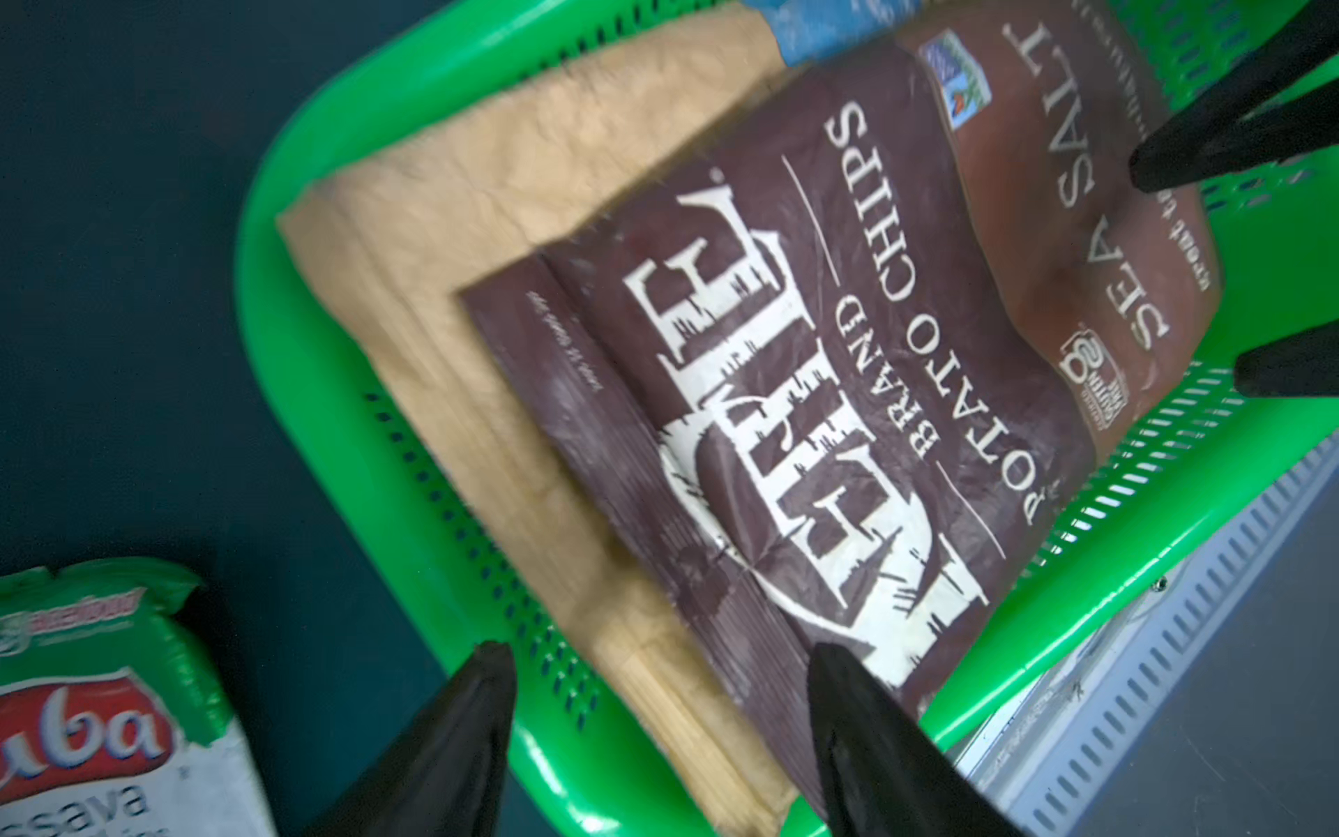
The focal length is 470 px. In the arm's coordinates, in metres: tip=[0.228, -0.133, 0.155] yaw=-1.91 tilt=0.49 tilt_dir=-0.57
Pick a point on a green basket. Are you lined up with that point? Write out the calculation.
Green basket: pixel (1211, 448)
Where the gripper would land: (649, 607)
Offset right in the picture ≈ 0.214 m
Offset up in the picture ≈ 0.034 m
Picture right, in the arm's axes = (cos(yaw), sin(yaw)) = (cos(-1.91), sin(-1.91)) = (-0.333, -0.943)
Picture up, in the arm's axes = (-sin(yaw), cos(yaw)) = (0.943, -0.333)
Move = offset right · picture right + offset up · picture up = 0.214 · (-0.333, -0.943) + 0.034 · (0.943, -0.333) = (-0.039, -0.213) m
New position = tip + move = (0.228, -0.133) + (-0.039, -0.213) = (0.189, -0.346) m
Length of the move = √((-0.039)² + (-0.213)²) = 0.217 m
Lined up (within 0.02 m)? 0.217 ≥ 0.02, so no
